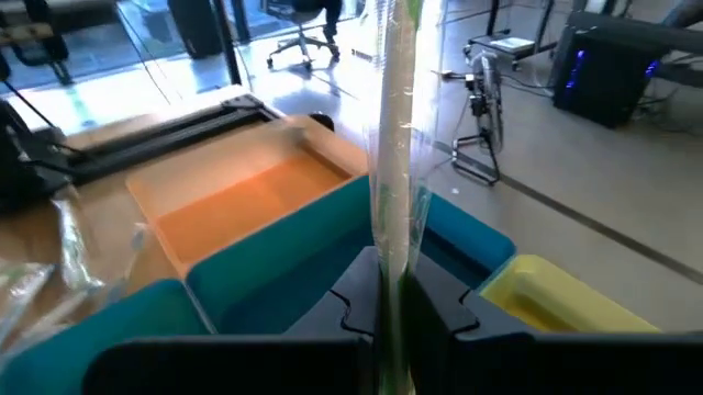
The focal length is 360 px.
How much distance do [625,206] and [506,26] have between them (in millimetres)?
2608

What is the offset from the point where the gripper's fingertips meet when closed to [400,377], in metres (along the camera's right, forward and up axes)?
(-0.001, -0.030, -0.022)

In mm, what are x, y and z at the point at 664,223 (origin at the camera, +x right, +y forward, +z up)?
(1384, 1595, -119)

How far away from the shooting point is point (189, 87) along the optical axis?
266.3cm

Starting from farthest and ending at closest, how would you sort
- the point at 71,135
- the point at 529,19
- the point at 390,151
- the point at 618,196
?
1. the point at 529,19
2. the point at 618,196
3. the point at 71,135
4. the point at 390,151

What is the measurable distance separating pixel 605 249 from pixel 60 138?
1802 mm

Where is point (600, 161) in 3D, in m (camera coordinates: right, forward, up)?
(1.355, 1.977, 0.197)

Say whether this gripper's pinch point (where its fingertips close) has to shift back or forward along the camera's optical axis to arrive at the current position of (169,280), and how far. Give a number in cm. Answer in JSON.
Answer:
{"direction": "forward", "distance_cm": 18.9}

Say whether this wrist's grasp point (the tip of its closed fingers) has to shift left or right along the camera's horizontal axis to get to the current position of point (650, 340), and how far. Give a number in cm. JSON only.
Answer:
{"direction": "right", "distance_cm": 1.8}

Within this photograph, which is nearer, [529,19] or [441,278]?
[441,278]

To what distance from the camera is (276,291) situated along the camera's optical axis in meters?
0.362

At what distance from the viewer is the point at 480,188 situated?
1.801 m

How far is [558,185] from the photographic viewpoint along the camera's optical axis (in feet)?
5.936

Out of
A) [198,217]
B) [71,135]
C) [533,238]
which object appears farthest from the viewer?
[533,238]

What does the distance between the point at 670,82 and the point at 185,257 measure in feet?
11.475

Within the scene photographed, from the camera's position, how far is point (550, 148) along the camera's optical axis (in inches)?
81.90

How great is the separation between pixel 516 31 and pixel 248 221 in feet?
12.675

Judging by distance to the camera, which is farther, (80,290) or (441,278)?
(80,290)

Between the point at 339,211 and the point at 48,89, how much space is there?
3.412m

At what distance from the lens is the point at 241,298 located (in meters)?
0.353

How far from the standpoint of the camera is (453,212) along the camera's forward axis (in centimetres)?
37.2

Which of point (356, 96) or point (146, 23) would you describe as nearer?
point (356, 96)

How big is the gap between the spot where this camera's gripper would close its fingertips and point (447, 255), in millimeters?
293

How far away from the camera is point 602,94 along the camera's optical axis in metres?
2.274

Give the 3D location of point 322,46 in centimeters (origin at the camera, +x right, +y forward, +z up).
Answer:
(-33.4, 326.7, 138.7)

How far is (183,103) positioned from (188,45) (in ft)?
9.074

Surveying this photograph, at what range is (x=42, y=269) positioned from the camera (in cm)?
38.0
